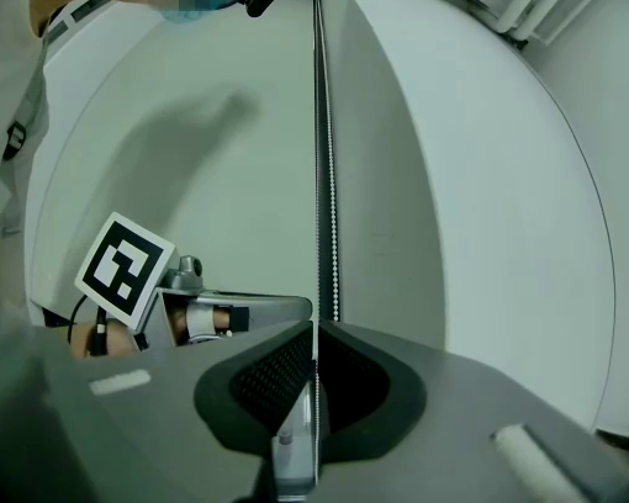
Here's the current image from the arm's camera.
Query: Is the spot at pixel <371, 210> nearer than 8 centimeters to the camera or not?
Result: No
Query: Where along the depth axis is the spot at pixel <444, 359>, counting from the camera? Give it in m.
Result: About 0.064 meters.
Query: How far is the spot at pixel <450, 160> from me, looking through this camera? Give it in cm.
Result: Around 8.6 centimeters.
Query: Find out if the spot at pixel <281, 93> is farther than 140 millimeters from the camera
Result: Yes
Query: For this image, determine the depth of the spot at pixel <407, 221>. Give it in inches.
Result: The depth is 4.4 inches.
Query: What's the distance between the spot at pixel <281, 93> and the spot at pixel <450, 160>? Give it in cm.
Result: ~38.7 centimeters
